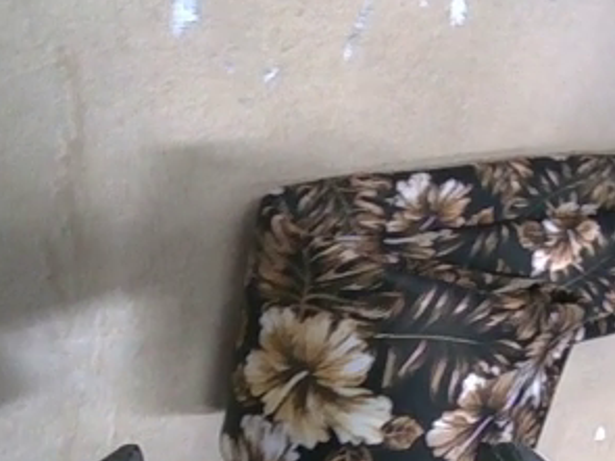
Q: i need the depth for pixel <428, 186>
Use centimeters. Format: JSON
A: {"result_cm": 20.8}
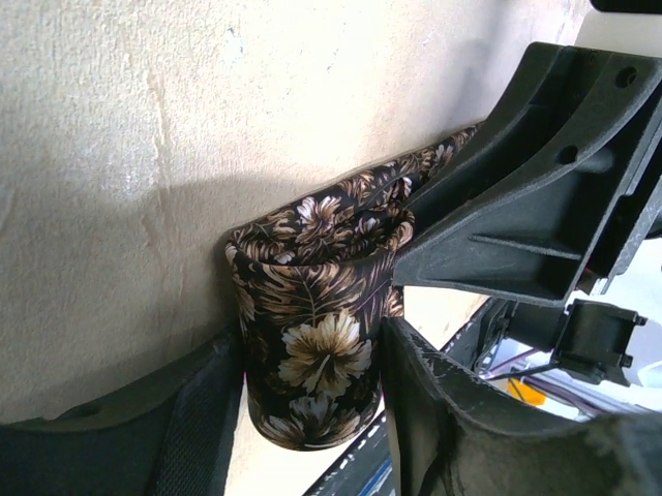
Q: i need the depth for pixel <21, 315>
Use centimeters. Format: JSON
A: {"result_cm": 9.2}
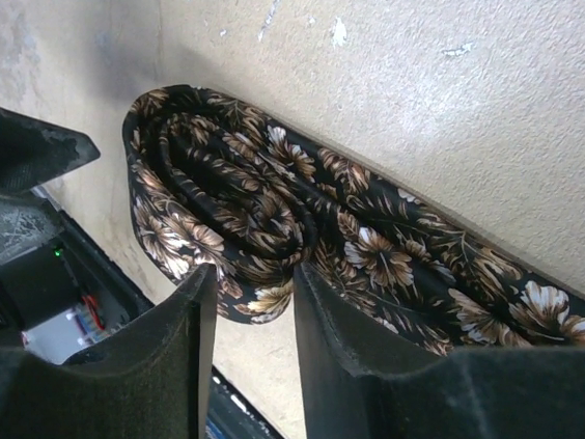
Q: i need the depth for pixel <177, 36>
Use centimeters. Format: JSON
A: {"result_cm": 18.6}
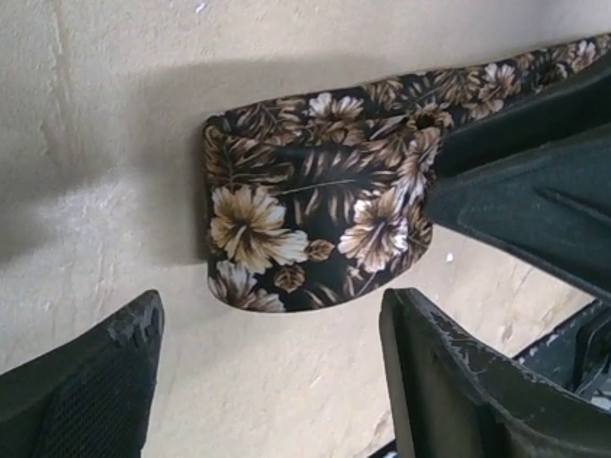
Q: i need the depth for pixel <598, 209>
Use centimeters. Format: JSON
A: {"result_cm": 18.9}
